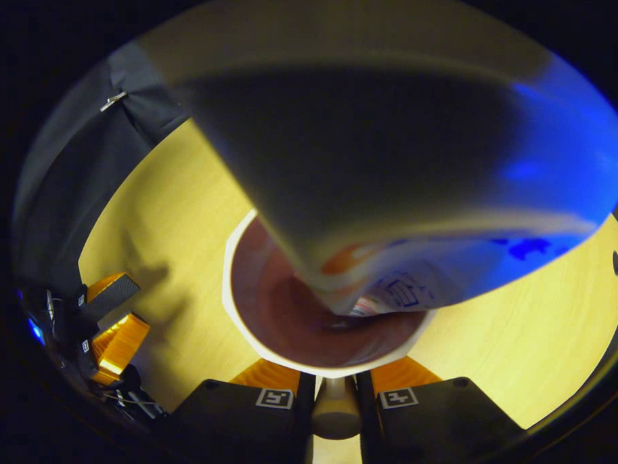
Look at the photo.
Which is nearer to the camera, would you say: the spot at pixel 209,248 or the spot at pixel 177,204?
The spot at pixel 209,248 is closer.

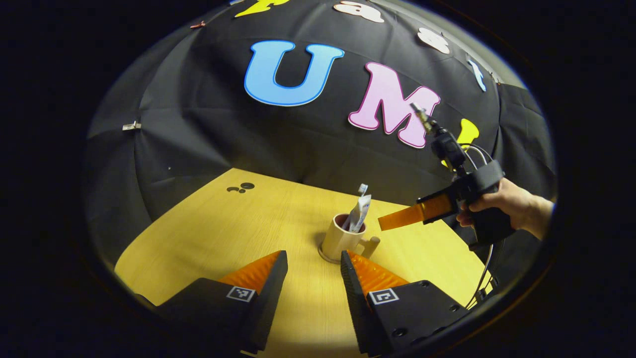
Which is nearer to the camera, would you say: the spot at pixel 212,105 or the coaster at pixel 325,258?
The coaster at pixel 325,258 is closer.

